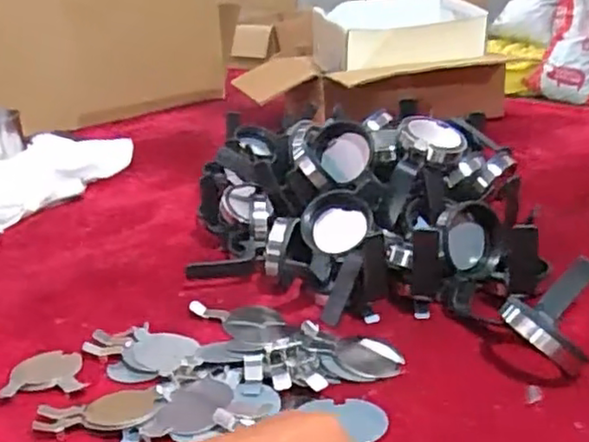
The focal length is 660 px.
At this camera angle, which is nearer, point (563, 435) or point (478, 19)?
point (563, 435)

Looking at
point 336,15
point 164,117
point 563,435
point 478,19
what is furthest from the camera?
point 164,117

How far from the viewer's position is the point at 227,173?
34.43 inches

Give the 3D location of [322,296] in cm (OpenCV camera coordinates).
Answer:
(2.7, 7.3, 64.0)

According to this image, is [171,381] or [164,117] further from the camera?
[164,117]

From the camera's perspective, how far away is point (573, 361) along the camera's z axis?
514mm

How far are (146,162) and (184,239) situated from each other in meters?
0.376

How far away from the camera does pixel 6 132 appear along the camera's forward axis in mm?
1222

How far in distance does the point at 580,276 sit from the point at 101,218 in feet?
2.092

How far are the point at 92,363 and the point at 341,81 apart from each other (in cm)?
78.0

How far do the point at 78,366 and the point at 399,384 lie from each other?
0.272 meters

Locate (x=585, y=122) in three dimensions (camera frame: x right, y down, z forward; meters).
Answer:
(0.561, -0.190, 1.291)

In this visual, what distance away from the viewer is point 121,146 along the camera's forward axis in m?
1.148

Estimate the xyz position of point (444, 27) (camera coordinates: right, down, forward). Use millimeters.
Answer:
(276, -355, 1223)

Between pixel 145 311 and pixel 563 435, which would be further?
pixel 145 311

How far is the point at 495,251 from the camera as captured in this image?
65.4 centimetres

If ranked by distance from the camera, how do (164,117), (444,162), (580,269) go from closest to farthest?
(580,269), (444,162), (164,117)

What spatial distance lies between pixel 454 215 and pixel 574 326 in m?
0.146

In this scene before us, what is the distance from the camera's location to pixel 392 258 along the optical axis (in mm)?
639

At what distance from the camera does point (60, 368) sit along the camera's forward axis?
0.565 meters

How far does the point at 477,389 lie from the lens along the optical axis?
0.520m

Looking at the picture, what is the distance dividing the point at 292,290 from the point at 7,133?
31.23 inches

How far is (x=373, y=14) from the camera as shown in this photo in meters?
1.341
